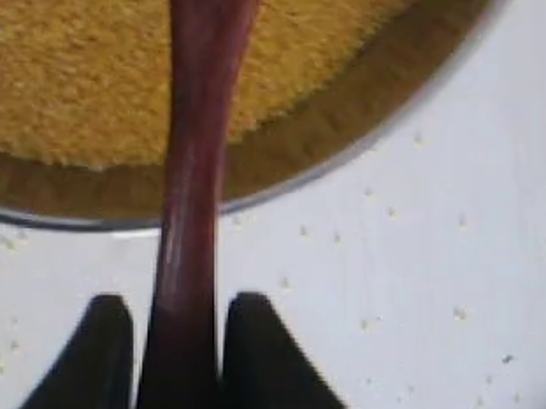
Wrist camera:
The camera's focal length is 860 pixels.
Is it the spot at pixel [48, 0] or the spot at pixel [341, 297] that's farther from the camera? Tell me briefly.
The more distant is the spot at pixel [341, 297].
The spot at pixel [518, 251]: less than 0.12 metres from camera?
no
Tell me the distance from the camera to the spot at pixel [352, 48]. Tell me briefly.
Depth: 0.168 metres.
Does the spot at pixel [176, 197] lie beyond 0.04 metres of the camera?
yes
